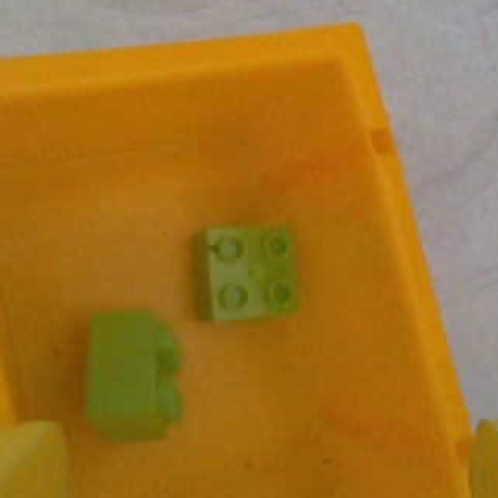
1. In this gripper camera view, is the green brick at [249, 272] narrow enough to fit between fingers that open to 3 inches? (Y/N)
Y.
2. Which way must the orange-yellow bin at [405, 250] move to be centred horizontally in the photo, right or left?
Left.
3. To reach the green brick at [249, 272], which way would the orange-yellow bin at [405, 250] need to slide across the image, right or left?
Left.
